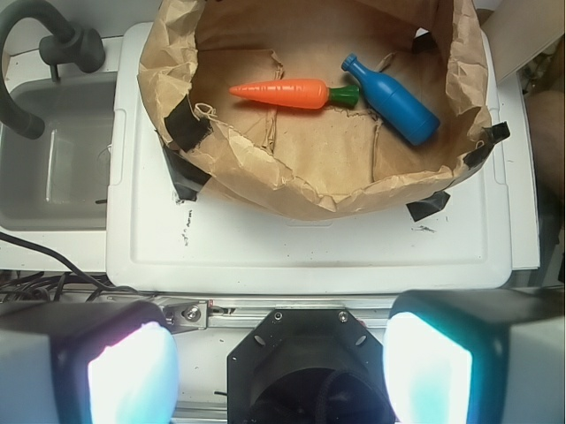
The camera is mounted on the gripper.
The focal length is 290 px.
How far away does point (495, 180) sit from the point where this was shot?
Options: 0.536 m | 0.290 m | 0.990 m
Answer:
0.290 m
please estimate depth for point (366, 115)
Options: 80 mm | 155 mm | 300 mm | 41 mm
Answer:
300 mm
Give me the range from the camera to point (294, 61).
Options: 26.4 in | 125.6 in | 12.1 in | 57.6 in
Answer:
12.1 in
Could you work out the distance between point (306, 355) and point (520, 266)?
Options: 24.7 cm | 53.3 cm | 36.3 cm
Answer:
24.7 cm
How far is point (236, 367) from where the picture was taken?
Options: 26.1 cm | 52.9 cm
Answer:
26.1 cm
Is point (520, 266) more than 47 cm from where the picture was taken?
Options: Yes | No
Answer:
No
